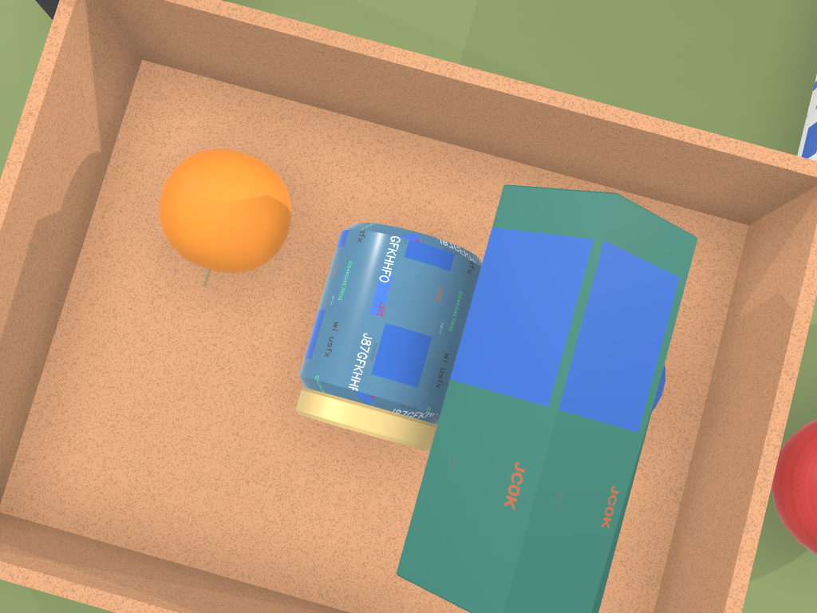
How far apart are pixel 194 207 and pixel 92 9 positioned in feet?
0.38

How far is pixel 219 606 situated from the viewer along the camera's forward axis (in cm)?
52.1

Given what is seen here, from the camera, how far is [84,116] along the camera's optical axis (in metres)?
0.57

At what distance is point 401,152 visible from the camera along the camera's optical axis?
24.80 inches

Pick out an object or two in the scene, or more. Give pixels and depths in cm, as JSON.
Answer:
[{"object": "jar", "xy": [388, 333], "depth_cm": 53.1}]

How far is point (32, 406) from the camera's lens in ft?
2.01

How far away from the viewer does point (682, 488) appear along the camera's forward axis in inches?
23.93

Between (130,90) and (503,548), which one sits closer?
(503,548)

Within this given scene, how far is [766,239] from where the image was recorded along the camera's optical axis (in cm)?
58.2

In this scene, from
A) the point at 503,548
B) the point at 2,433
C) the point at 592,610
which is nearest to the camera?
the point at 503,548

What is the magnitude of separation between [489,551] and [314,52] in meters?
0.27

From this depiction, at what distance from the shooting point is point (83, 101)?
563 millimetres

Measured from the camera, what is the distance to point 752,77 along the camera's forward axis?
63.9cm

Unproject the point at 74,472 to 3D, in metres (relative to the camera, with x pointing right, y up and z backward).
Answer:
(-0.196, -0.097, -0.608)

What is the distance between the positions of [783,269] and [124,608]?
1.212ft

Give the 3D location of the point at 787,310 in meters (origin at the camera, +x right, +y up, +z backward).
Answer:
(0.189, -0.002, -0.514)

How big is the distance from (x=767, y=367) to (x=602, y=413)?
0.10 m
